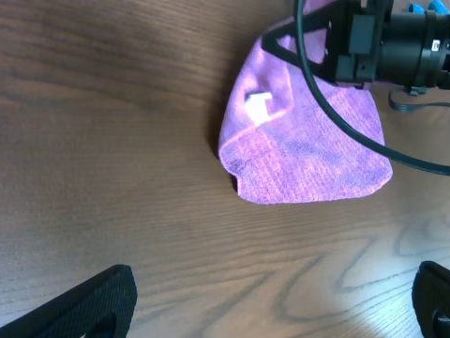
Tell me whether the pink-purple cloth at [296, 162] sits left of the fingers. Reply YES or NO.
NO
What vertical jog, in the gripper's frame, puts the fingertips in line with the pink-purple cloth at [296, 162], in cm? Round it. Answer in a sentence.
The gripper should go 8 centimeters down.
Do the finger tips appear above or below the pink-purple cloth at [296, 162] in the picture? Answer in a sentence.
The finger tips appear below the pink-purple cloth at [296, 162] in the picture.
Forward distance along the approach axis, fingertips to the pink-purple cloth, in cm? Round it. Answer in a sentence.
The pink-purple cloth is 26 centimeters ahead.
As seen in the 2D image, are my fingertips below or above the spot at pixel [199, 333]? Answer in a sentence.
The fingertips appear above the spot at pixel [199, 333] in the 2D image.
